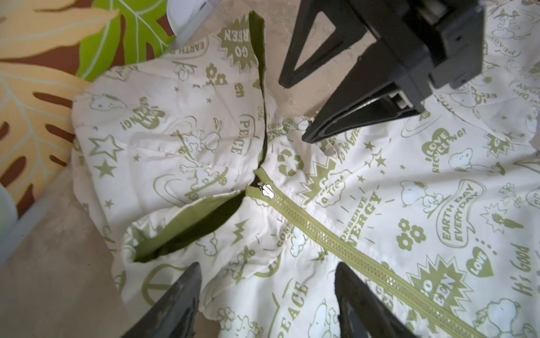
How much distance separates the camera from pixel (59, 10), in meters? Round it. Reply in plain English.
About 0.18 m from the camera.
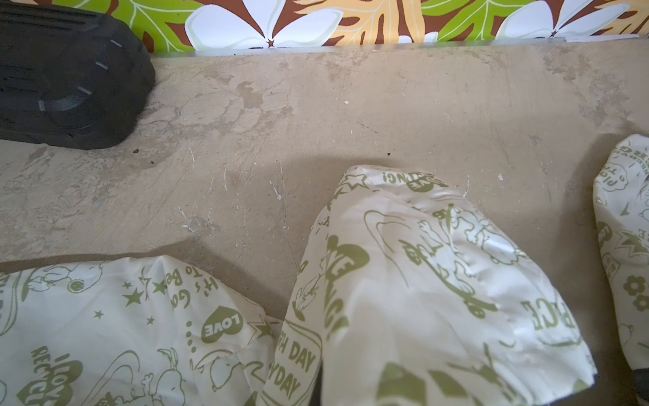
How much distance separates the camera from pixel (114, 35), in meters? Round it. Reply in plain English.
About 0.29 m from the camera.
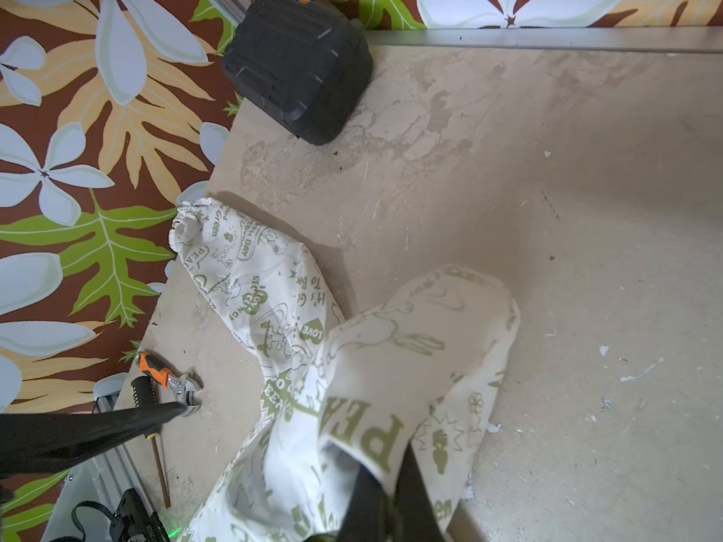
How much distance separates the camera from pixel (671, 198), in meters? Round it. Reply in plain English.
About 0.21 m from the camera.
